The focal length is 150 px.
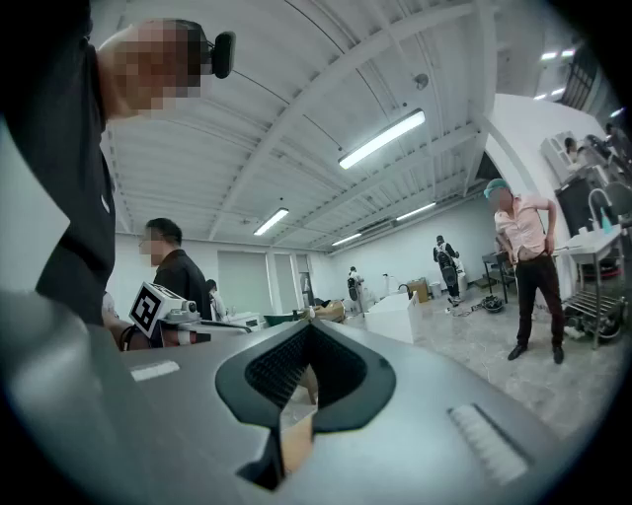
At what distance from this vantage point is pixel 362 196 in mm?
3284

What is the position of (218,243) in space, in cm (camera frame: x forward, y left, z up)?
(383.0, 264.1, 17.4)

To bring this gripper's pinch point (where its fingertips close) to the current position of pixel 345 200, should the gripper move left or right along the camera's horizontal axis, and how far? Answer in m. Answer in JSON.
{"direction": "right", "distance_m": 0.678}

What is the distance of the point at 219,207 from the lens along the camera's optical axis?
255.4cm

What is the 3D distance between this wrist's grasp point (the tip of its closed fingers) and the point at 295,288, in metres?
5.375

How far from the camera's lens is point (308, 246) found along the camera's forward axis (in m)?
5.611

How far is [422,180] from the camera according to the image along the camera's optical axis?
2.842 metres

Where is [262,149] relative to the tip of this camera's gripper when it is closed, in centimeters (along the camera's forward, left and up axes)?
(137.3, 56.6, 119.6)

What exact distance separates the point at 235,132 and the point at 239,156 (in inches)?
14.02

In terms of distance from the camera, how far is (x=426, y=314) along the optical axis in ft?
9.043

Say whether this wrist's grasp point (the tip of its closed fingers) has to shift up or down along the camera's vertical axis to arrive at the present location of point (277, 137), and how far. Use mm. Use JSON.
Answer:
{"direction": "up", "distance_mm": 1270}

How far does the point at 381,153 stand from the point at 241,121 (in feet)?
6.719

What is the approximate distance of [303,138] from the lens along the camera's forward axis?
64.57 inches

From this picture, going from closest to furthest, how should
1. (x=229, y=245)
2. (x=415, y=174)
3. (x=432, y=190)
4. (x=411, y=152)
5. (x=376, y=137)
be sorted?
1. (x=376, y=137)
2. (x=411, y=152)
3. (x=415, y=174)
4. (x=432, y=190)
5. (x=229, y=245)

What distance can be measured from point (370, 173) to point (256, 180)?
6.622 feet

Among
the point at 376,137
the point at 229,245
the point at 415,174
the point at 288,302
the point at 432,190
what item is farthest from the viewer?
the point at 288,302

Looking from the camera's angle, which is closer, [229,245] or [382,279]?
[229,245]

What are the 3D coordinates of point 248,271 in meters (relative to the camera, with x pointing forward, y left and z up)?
(4.251, 1.912, -0.672)

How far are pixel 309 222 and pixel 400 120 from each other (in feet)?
9.162

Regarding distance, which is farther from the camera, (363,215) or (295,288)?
(295,288)

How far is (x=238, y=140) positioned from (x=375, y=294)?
6.077 meters

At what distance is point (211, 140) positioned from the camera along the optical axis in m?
1.332

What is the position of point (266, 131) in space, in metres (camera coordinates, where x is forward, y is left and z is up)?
(1.451, 0.542, 1.382)

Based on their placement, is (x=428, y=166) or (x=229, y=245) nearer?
(x=428, y=166)

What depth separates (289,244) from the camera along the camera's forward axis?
5227 millimetres

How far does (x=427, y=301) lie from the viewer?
372.5 centimetres

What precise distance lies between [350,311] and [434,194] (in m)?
4.583
